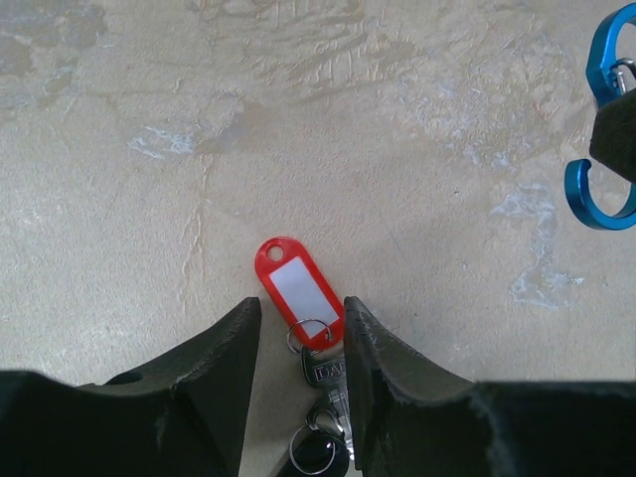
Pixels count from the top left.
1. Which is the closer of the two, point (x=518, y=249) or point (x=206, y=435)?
Point (x=206, y=435).
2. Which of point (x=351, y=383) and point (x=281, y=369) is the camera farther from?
Point (x=281, y=369).
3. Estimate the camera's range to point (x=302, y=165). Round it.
16 centimetres.
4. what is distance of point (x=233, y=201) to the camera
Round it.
16 centimetres.
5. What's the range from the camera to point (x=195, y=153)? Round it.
15 centimetres.
